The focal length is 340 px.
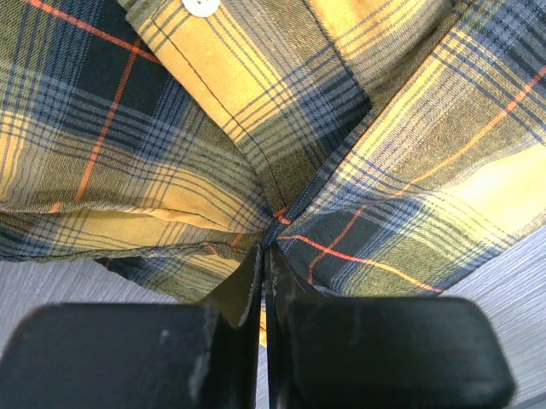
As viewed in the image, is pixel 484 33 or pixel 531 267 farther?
pixel 531 267

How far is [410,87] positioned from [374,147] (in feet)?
0.090

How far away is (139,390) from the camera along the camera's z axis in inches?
1.14

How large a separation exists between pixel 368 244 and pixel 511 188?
0.249ft

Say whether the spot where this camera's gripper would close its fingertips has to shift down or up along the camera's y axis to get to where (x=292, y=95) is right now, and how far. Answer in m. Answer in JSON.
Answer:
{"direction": "up", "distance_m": 0.066}

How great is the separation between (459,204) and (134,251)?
6.95 inches

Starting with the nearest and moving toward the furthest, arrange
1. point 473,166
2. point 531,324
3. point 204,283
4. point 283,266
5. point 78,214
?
point 283,266 → point 473,166 → point 78,214 → point 204,283 → point 531,324

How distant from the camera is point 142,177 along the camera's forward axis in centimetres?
16.3

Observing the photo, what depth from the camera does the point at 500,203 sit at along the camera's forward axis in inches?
6.73

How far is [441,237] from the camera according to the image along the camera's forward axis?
0.591ft

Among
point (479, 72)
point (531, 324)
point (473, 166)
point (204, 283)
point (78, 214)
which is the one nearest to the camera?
point (479, 72)

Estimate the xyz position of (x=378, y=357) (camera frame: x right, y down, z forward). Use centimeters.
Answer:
(1.0, 1.4, 3.1)

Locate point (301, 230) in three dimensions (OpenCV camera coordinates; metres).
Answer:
(0.014, 0.013, 0.175)

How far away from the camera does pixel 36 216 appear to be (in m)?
0.174

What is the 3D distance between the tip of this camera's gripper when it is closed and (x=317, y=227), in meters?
0.040

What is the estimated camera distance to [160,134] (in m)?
0.152

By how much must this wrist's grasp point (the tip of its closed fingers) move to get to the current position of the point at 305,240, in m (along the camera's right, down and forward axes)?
(0.021, 0.001, 0.035)

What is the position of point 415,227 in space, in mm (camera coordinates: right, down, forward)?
(75, 11, 177)

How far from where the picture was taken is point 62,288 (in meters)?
0.211

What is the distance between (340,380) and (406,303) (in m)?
0.011

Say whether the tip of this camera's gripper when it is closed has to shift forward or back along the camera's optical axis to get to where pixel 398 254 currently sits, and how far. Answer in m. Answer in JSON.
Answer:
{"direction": "forward", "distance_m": 0.039}

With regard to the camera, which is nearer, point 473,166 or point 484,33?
point 484,33

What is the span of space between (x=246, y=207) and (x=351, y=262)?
7.0cm

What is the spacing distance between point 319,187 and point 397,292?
0.101 metres

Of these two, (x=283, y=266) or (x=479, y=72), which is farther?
(x=479, y=72)

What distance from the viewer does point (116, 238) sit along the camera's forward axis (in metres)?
0.184

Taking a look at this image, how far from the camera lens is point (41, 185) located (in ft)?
0.526
